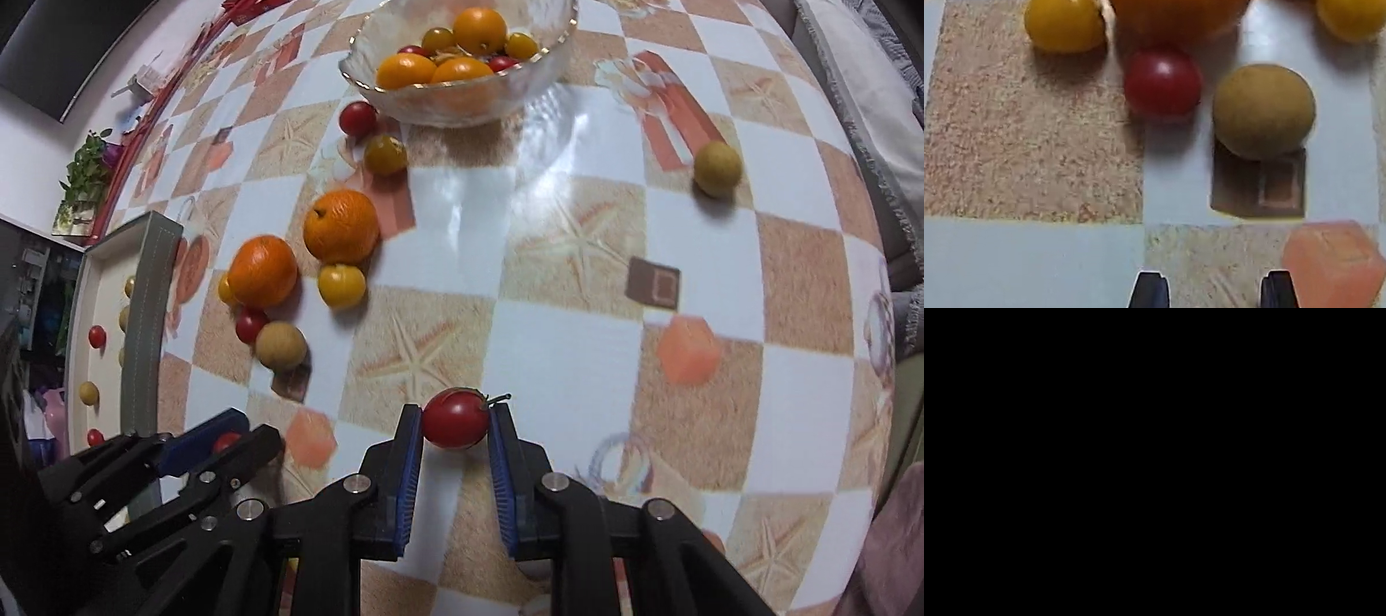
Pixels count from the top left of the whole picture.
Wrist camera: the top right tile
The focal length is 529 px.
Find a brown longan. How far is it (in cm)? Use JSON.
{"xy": [1265, 112], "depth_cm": 12.2}
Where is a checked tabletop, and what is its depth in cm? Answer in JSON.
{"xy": [1009, 305], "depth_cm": 12.4}
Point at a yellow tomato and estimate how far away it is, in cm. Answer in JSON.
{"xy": [1064, 14], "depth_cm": 12.6}
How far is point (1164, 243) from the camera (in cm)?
13.2
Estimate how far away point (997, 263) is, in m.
0.126
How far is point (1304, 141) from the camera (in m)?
0.142
